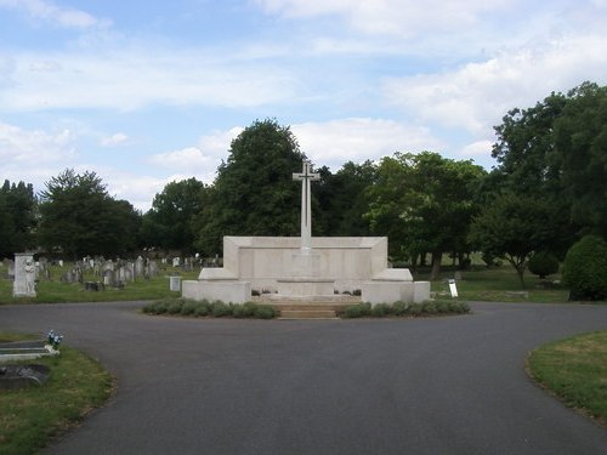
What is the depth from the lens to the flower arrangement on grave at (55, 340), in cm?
1326.6
